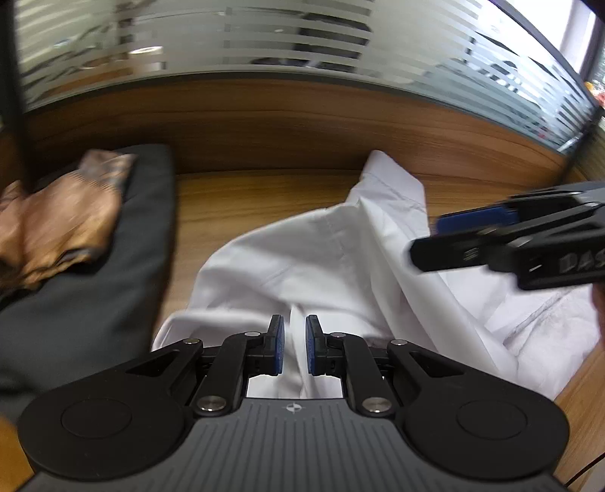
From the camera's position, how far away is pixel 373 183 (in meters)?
0.34

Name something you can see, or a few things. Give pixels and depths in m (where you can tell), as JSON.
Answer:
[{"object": "white shirt", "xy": [302, 257]}, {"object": "wooden desk", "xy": [246, 197], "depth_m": 0.332}]

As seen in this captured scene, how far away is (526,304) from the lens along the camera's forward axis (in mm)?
291

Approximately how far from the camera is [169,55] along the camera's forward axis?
222 millimetres

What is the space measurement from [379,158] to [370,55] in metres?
0.14

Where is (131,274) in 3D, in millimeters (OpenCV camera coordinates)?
(-140, 17, 204)

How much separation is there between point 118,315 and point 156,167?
17.3 cm

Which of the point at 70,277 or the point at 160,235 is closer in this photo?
the point at 70,277

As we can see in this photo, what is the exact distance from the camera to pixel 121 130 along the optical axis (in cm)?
26.2

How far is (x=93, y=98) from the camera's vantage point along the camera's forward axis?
0.22 meters

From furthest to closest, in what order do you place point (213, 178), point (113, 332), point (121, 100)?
1. point (213, 178)
2. point (121, 100)
3. point (113, 332)

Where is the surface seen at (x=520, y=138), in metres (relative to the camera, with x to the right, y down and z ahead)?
(0.430, -0.226, 0.397)

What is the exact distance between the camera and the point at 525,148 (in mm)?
416

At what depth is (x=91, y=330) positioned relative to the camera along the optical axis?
0.16 meters

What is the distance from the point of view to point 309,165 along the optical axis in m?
0.37

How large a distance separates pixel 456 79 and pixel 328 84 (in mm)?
197

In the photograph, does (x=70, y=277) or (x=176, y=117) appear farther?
(x=176, y=117)

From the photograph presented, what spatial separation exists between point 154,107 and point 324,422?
13.11 inches
